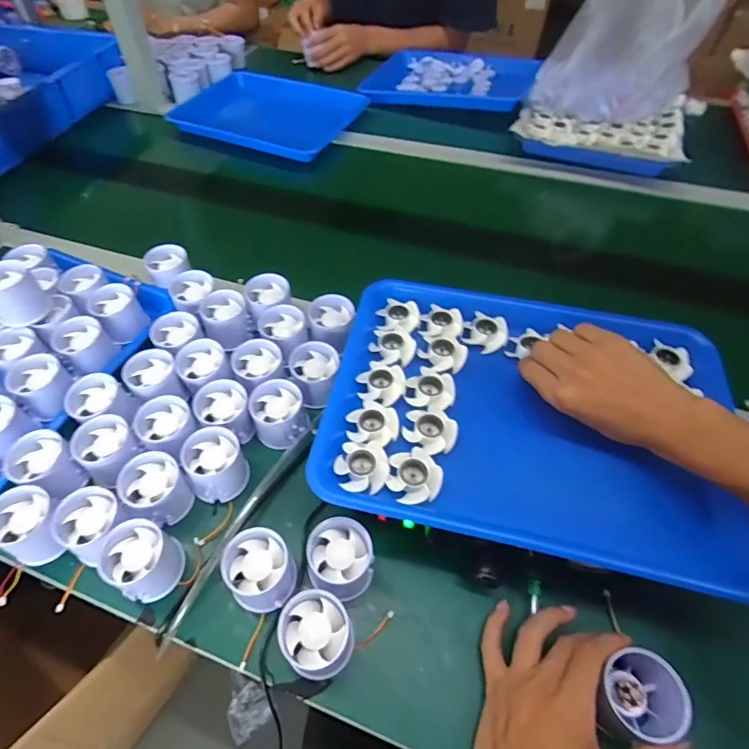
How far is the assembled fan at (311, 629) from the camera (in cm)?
36.0
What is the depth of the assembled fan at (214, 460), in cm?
44.2
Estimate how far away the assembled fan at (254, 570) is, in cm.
38.7
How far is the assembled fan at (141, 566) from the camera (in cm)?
39.4
